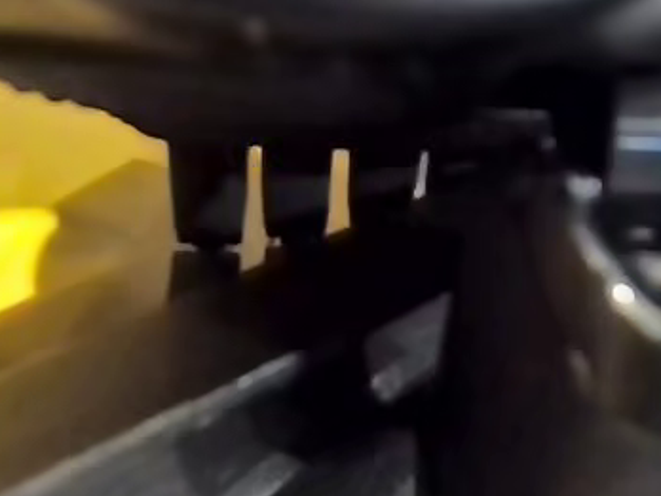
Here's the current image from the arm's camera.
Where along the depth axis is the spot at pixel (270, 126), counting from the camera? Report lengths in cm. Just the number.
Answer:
6.6
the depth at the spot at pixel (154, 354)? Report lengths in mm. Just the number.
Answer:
82
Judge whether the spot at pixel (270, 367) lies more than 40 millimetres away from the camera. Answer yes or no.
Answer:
yes
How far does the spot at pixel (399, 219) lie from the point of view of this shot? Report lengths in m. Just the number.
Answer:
0.095
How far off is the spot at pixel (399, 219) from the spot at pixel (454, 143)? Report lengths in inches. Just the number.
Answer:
1.0
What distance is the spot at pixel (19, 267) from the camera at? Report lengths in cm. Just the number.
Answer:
12.8
